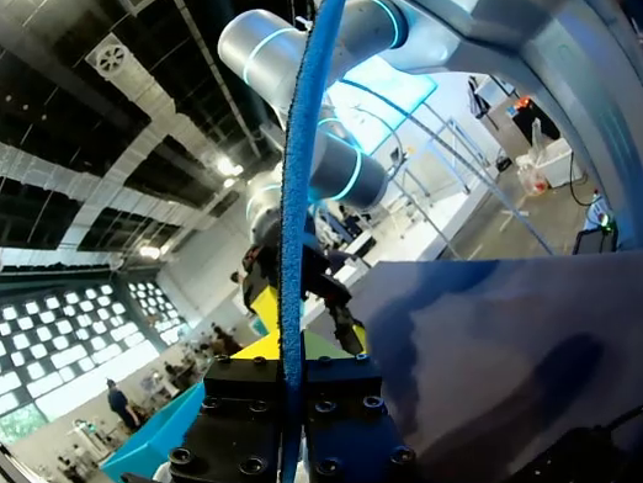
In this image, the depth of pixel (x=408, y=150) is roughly 336.3 cm.
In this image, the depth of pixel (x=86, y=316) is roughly 467.1 cm.
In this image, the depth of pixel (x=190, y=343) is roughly 636.8 cm.
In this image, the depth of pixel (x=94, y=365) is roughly 398.2 cm.
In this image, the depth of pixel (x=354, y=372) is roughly 7.7 cm.
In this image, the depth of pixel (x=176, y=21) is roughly 234.9 cm.
